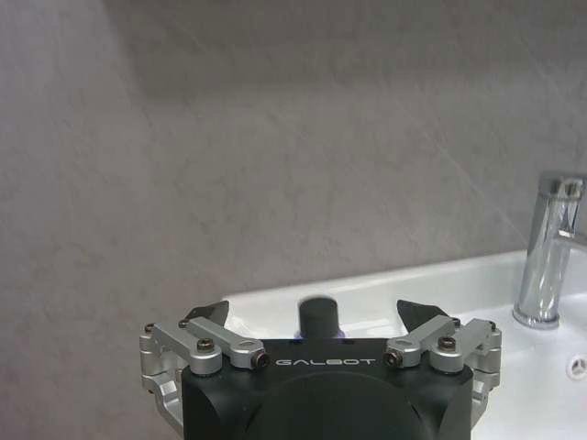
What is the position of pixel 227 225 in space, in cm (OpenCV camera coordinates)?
(-8.2, 0.1, 42.7)

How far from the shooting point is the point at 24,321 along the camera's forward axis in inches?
16.36

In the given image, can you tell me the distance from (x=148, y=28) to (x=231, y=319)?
32.4 centimetres

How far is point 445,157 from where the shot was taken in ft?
1.483

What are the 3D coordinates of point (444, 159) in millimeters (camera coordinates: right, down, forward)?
(185, -82, 452)

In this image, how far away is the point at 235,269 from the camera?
1.451ft

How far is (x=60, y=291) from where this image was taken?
0.414 metres

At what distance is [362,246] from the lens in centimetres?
46.3

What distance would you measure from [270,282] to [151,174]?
0.189 metres

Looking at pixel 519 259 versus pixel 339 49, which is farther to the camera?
pixel 519 259

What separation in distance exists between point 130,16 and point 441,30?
13.28 inches

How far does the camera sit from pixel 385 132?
43.1 centimetres

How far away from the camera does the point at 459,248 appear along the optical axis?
1.605ft

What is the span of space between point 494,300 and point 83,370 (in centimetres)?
53.7

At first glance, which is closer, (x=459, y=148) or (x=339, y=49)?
(x=339, y=49)

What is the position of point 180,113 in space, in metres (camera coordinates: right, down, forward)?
(-0.126, -0.120, 0.387)

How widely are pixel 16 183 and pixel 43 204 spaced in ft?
0.108

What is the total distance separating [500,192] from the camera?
478mm

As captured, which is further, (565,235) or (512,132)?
(512,132)

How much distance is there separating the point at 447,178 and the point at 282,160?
213mm

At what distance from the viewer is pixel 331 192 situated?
43.8cm
